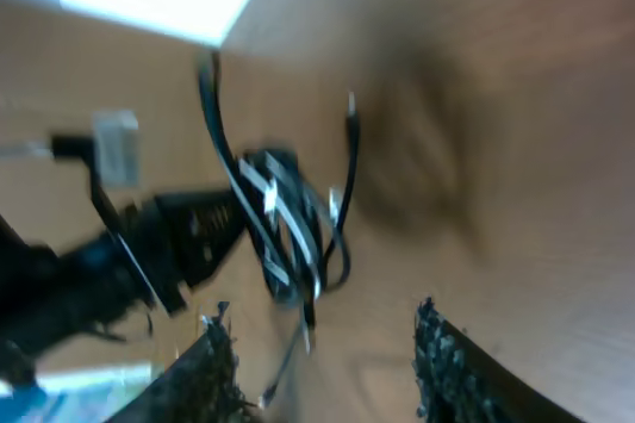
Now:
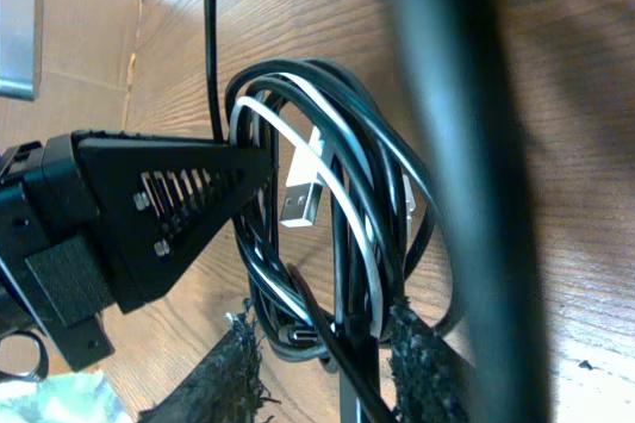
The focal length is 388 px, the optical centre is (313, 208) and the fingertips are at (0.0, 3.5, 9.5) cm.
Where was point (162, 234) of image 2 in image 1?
[208, 246]
